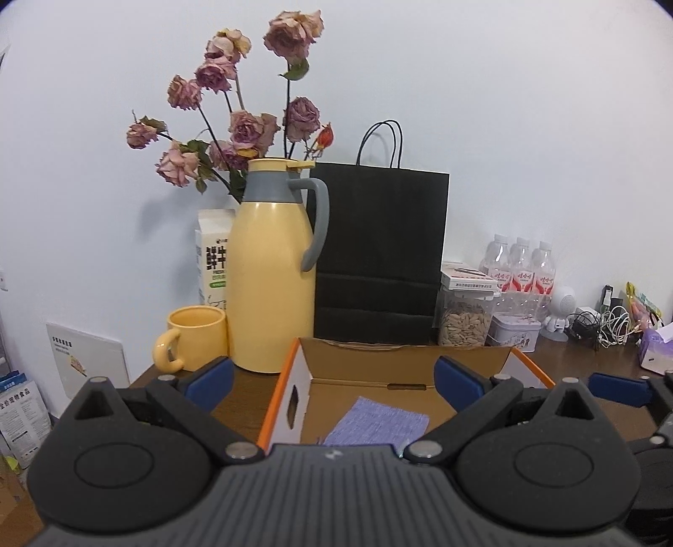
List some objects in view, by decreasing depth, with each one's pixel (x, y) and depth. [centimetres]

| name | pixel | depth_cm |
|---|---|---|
| plastic water bottle | [495, 263] | 62.3 |
| plastic water bottle | [544, 267] | 60.6 |
| plastic water bottle | [521, 286] | 60.5 |
| small white fan | [563, 303] | 59.5 |
| black paper bag | [378, 280] | 56.2 |
| clear plastic food jar | [464, 317] | 55.0 |
| white plastic container | [521, 333] | 54.4 |
| white milk carton | [212, 234] | 49.3 |
| dried pink rose | [139, 135] | 45.2 |
| dried pink rose | [231, 159] | 44.3 |
| cardboard box | [319, 381] | 43.2 |
| dried pink rose | [302, 117] | 42.9 |
| dried pink rose | [184, 94] | 42.2 |
| yellow mug | [196, 335] | 41.6 |
| dried pink rose | [175, 165] | 41.6 |
| yellow thermos jug | [273, 251] | 41.4 |
| dried pink rose | [232, 44] | 38.0 |
| dried pink rose | [214, 74] | 35.5 |
| purple cloth | [368, 421] | 35.0 |
| dried pink rose | [290, 35] | 29.6 |

